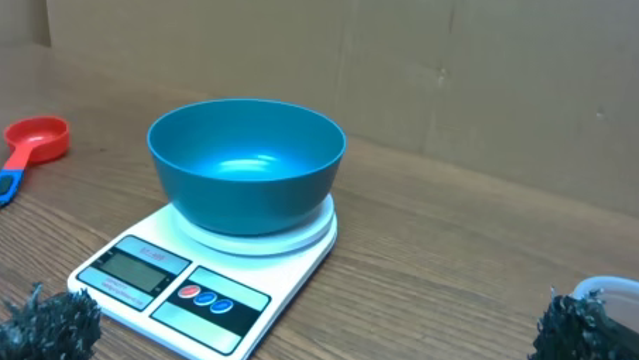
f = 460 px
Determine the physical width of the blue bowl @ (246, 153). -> 13.6 cm.
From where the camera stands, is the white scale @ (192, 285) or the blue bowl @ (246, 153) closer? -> The white scale.
